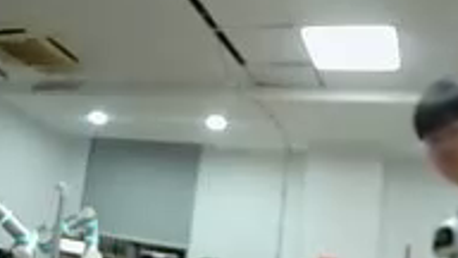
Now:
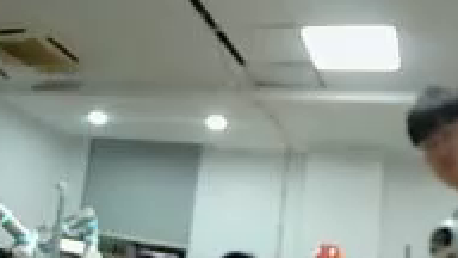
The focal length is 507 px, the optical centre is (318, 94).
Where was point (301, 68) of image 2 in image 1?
[301, 68]
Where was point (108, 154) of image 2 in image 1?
[108, 154]
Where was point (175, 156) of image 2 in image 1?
[175, 156]
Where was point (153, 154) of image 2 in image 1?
[153, 153]
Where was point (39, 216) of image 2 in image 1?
[39, 216]
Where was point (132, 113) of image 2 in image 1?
[132, 113]
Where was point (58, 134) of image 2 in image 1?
[58, 135]
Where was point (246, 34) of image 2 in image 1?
[246, 34]
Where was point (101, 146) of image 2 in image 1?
[101, 146]
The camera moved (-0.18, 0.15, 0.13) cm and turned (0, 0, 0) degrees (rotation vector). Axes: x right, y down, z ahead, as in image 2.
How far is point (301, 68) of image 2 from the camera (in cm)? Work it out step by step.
Same point in image 1: (301, 68)
Lens distortion: small
With the camera's turn undone = (301, 68) rotated by (0, 0, 0) degrees = (301, 68)
Disparity in x = 301 - 301 = 0 px, too small to triangulate
Estimated depth ≈ 379.8 cm
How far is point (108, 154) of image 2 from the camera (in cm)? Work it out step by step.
Same point in image 1: (108, 154)
Lens distortion: too large to triangulate
Estimated depth ≈ 549.2 cm
